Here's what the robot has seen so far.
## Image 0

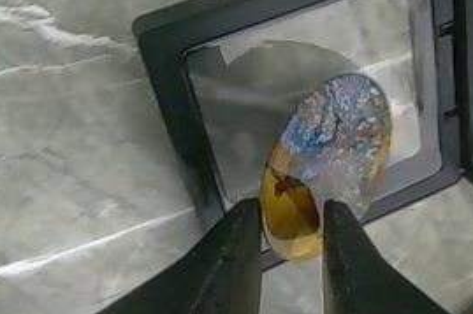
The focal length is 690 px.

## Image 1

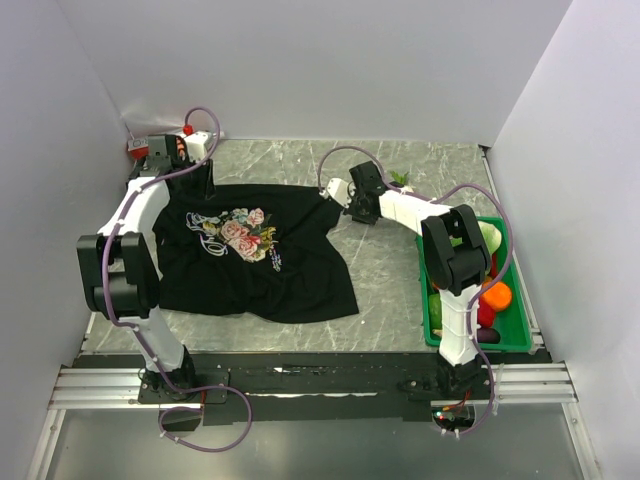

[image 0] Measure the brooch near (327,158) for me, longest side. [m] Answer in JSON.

{"value_m": 0.046}

